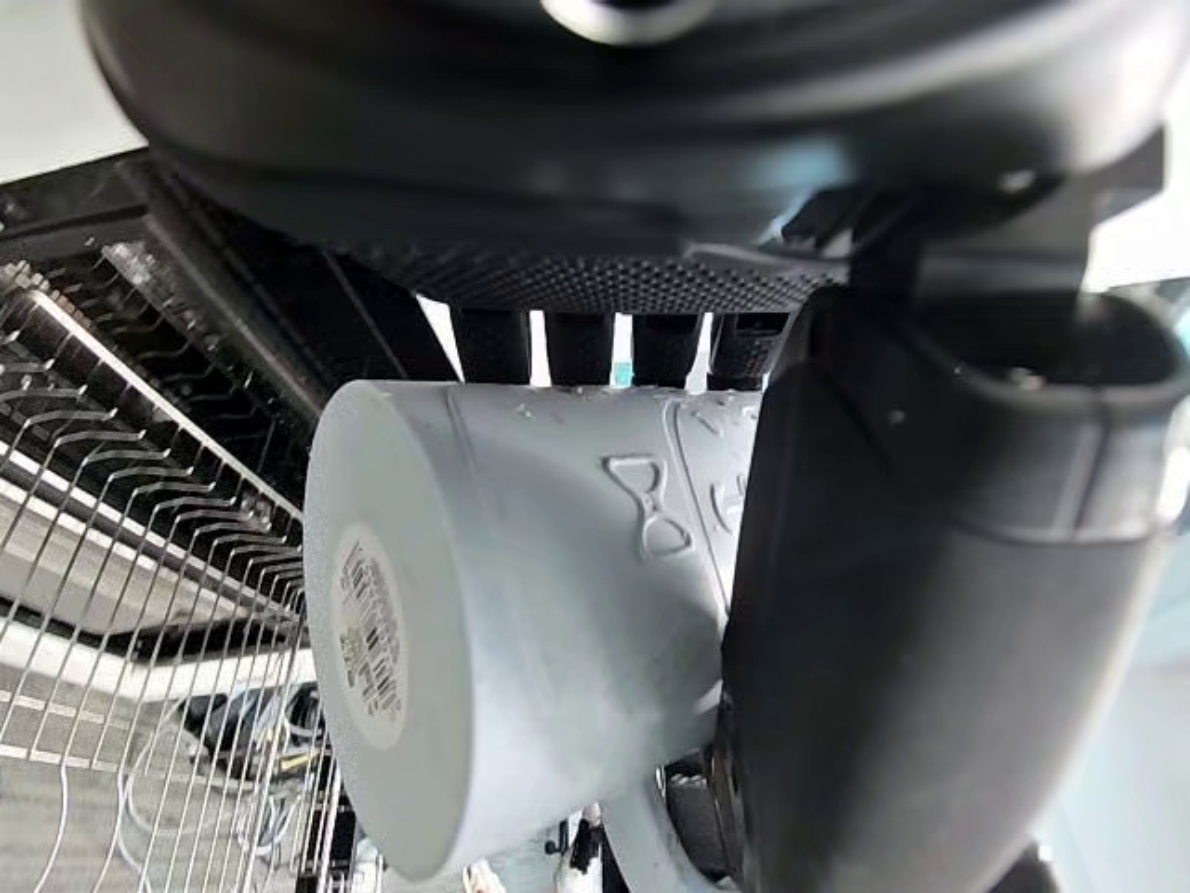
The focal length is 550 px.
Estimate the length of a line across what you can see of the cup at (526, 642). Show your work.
Physical span ≈ 6.2 cm
Opposite edges: (522, 840), (533, 388)
Span in pixels = √((533 - 522)² + (840 - 388)²) = 452 px
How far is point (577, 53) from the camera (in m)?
0.04
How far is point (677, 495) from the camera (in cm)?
8.1
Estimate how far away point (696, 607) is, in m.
0.08
